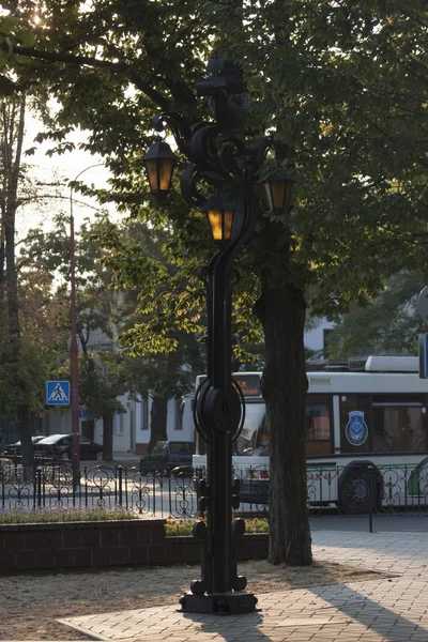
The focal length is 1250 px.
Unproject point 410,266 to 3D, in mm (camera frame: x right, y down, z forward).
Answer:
(2147, -591, 13617)

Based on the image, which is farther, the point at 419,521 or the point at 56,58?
the point at 419,521

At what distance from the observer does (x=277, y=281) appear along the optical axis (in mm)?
14891

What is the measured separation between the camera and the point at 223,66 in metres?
12.1

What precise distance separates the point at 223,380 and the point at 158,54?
18.2 ft

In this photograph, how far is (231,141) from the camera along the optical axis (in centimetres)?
1216

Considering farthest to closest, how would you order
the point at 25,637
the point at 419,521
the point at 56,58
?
the point at 419,521
the point at 56,58
the point at 25,637

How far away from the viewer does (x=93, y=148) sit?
16.5 meters

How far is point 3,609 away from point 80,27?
24.0 ft

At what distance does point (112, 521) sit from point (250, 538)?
70.9 inches

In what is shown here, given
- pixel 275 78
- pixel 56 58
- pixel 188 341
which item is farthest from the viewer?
pixel 188 341

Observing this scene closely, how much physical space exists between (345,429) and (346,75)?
1512cm

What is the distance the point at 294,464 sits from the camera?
15.4 meters

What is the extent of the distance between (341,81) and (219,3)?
2.24 m

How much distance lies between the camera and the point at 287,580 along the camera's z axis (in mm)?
13742

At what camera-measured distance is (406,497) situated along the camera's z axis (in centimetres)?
2562

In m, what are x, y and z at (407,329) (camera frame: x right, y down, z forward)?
(6.73, 0.28, 43.38)

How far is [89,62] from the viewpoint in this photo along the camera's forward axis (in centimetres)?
1512

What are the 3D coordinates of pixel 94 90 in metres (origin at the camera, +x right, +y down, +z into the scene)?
(-1.50, -2.90, 15.68)

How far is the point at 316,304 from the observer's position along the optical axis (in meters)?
15.5

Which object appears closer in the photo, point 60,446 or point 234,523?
point 234,523

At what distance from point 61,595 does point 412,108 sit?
20.1 ft

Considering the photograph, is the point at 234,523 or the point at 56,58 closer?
the point at 234,523
